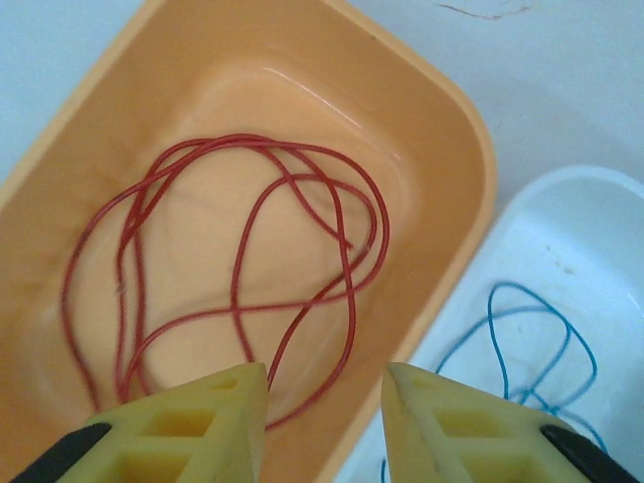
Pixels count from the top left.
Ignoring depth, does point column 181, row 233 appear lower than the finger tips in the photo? no
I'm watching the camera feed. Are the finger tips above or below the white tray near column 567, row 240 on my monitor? below
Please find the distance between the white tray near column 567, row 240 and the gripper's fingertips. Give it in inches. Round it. 8 inches
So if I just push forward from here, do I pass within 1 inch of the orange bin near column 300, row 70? no
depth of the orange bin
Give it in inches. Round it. 8 inches
